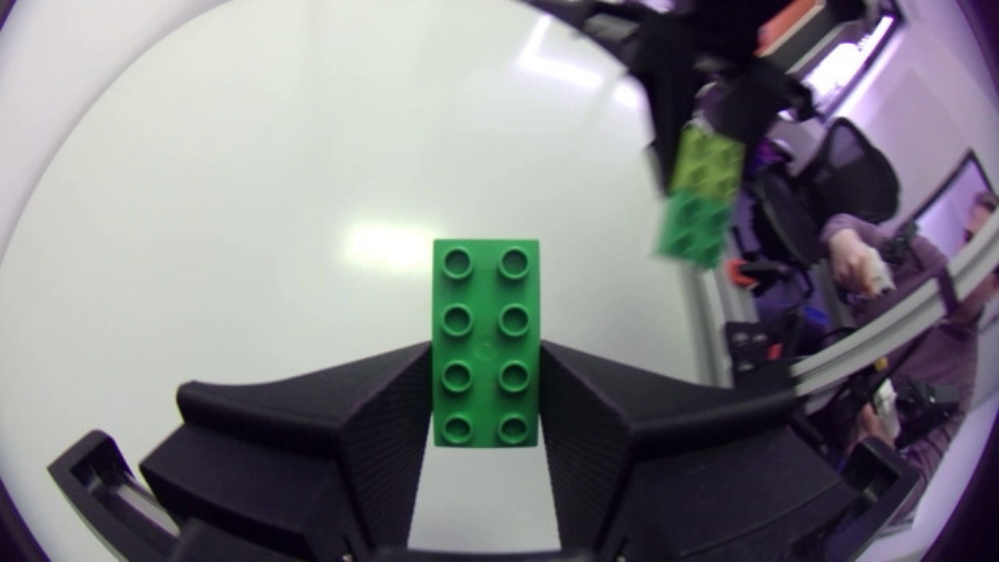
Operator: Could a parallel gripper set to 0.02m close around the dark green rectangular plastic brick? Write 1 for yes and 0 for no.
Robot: 0
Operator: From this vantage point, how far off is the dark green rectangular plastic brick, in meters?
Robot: 0.098
